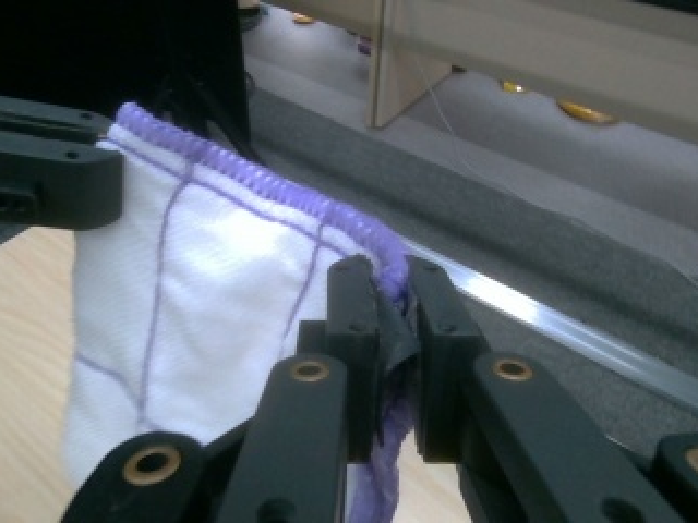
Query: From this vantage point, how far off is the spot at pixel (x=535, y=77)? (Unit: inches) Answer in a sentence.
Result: In this image, the depth of the spot at pixel (x=535, y=77) is roughly 54.2 inches.
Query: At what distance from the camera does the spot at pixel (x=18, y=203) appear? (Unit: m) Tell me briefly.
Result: The spot at pixel (x=18, y=203) sits 0.096 meters from the camera.
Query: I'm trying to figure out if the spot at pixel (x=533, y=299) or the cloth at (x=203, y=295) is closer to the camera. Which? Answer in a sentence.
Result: Comparing the spot at pixel (x=533, y=299) with the cloth at (x=203, y=295), the nearer to the camera is the cloth at (x=203, y=295).
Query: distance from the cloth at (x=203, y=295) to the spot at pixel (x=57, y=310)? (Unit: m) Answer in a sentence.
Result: Measured in 3D, the distance from the cloth at (x=203, y=295) to the spot at pixel (x=57, y=310) is 0.426 meters.
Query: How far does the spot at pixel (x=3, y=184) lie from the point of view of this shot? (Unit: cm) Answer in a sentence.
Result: The spot at pixel (x=3, y=184) lies at roughly 9.2 centimeters from the camera.
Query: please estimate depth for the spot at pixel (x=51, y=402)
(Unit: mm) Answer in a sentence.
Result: From where the picture was taken, the spot at pixel (x=51, y=402) is about 407 millimeters away.
